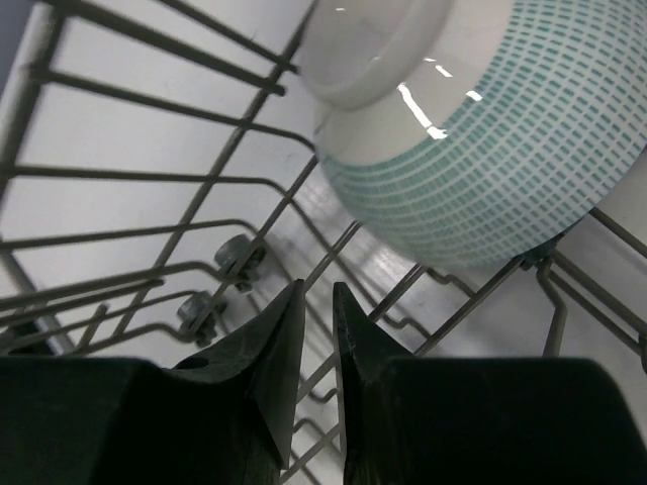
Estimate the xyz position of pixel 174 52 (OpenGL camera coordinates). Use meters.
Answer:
(-0.046, 0.055, -0.115)

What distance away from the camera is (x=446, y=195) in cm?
10.1

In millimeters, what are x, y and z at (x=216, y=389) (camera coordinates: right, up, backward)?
(-13, -17, -44)

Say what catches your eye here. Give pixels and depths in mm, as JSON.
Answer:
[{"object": "teal-checked bowl", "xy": [485, 153], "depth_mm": 93}]

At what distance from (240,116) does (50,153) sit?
0.215 m

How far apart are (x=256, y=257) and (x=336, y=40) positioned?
158mm

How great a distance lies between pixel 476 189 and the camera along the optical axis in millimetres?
98

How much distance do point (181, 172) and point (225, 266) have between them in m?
0.093

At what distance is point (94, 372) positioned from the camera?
0.033m

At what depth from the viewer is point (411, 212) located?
0.108 m

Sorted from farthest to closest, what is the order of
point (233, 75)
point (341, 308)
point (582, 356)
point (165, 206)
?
point (165, 206) → point (582, 356) → point (233, 75) → point (341, 308)

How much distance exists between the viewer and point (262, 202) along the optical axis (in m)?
0.257

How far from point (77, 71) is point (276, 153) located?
212 millimetres

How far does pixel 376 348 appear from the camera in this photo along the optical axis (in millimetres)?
84

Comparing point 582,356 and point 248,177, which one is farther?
point 248,177

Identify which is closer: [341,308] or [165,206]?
[341,308]

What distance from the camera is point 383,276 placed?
221mm

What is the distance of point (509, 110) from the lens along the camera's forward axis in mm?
90
